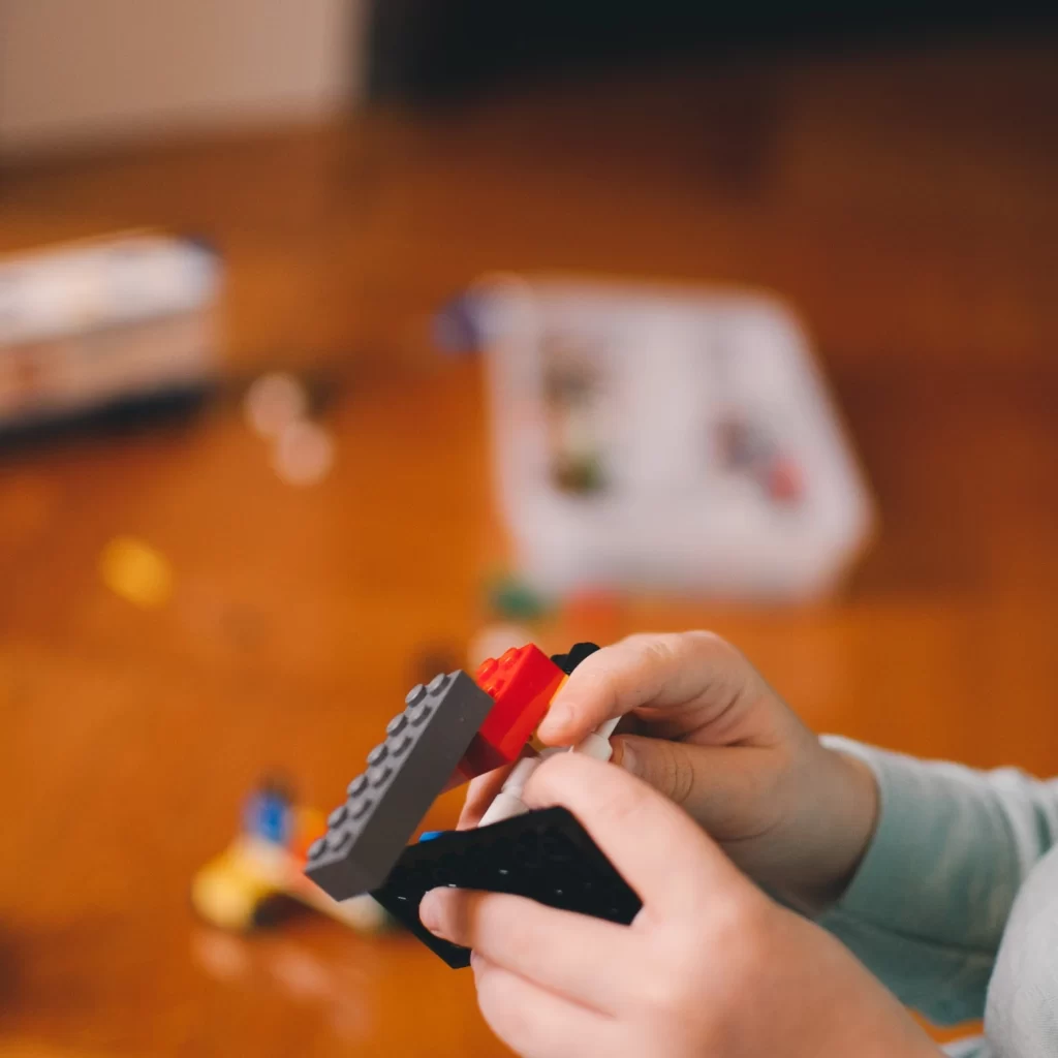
Q1. Please report the distance between the lens and the gray lego brick at <398, 785>. Roughly is fine.
A1. 32 cm

Q2. Range to the blue lego piece at <269, 814>? Roughly is fine.
A2. 52 cm

Q3. Let me know the depth of the lego brick at <509, 869>. Roughly is fine.
A3. 32 cm

Q4. distance the red lego brick at <511, 707> and the lego brick at <509, 869>
Roughly is fine.
A4. 3 cm

